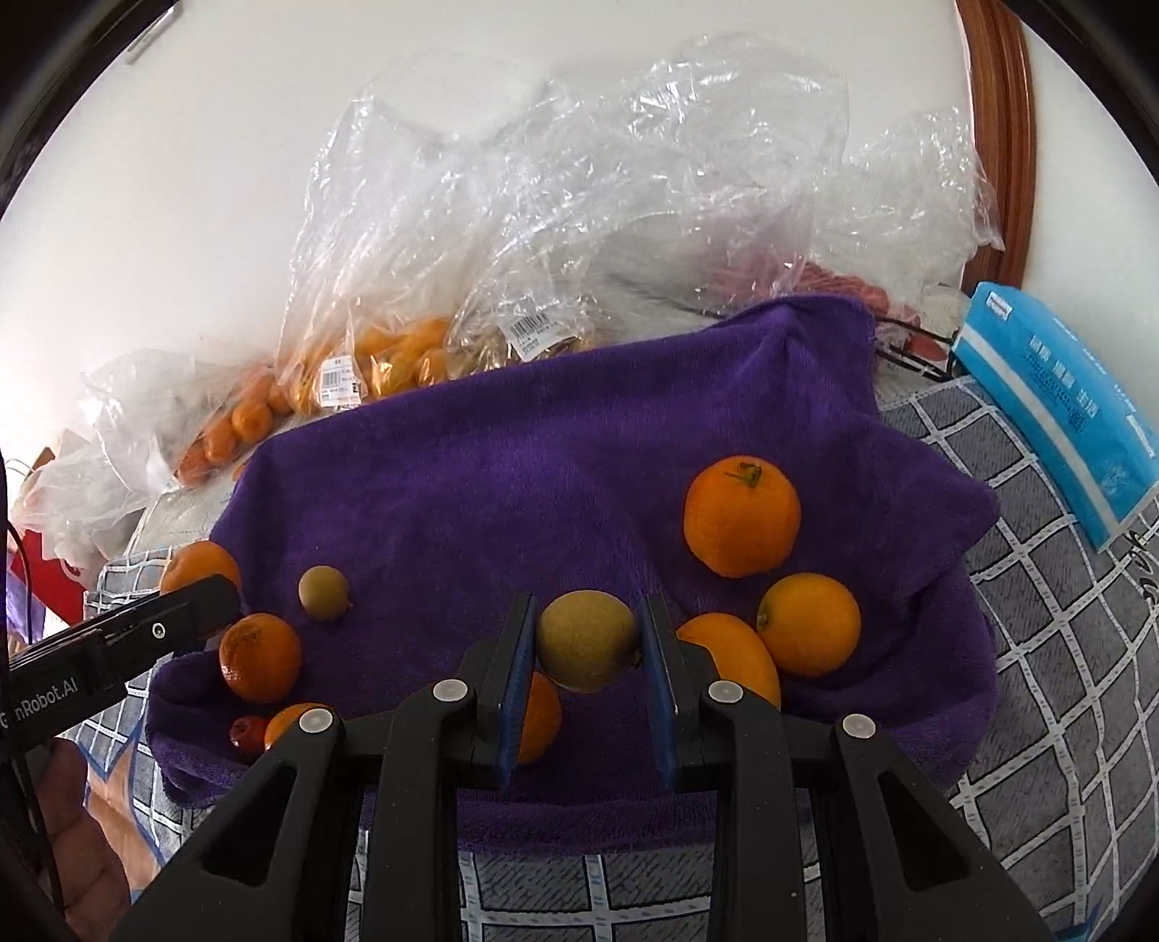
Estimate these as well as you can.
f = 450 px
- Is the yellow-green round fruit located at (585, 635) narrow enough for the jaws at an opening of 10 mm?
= No
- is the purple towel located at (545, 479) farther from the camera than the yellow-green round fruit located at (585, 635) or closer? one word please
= farther
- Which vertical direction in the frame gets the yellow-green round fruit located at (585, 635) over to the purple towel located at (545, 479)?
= up
